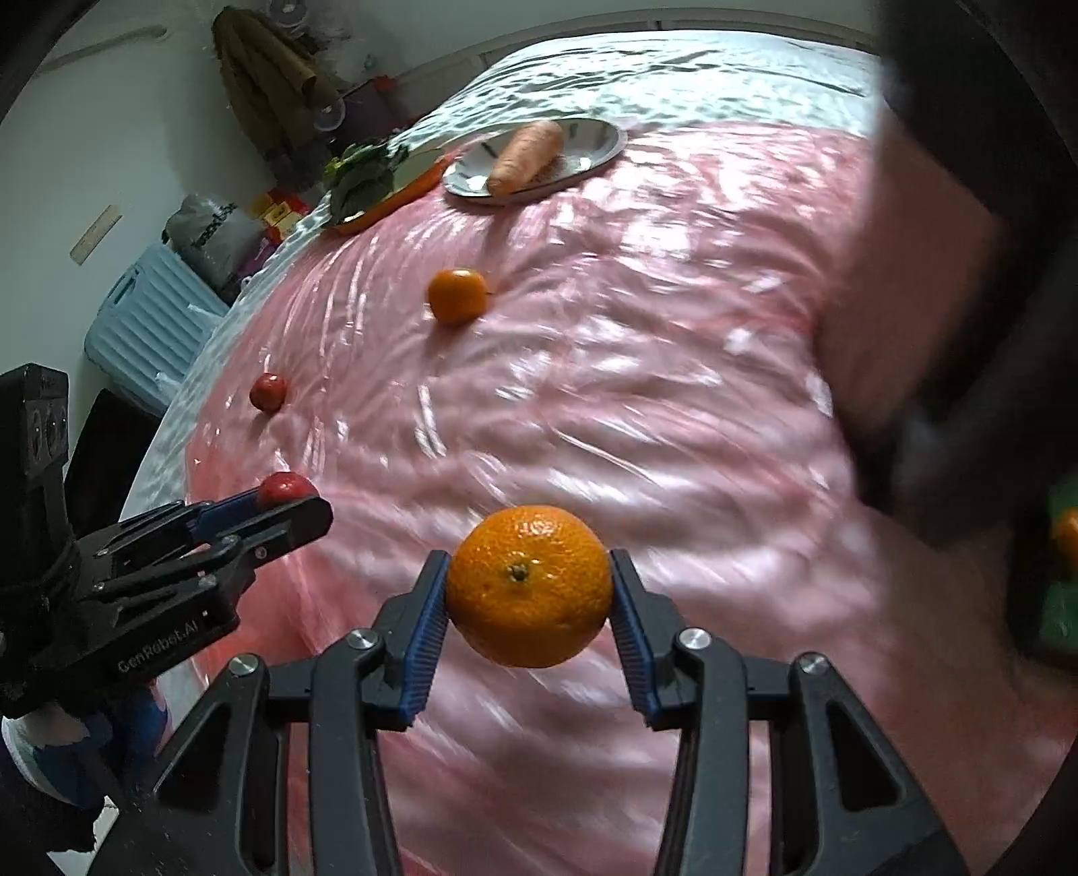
Input: Tell me if the largest orange would slide into a 9.3 cm opening without touching the sides.
Output: Yes.
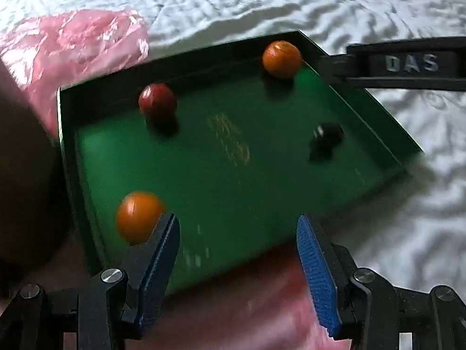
Input: Tell me if the red fruit at (157, 101) would slide into a 2 cm opening without touching the sides.
Output: No.
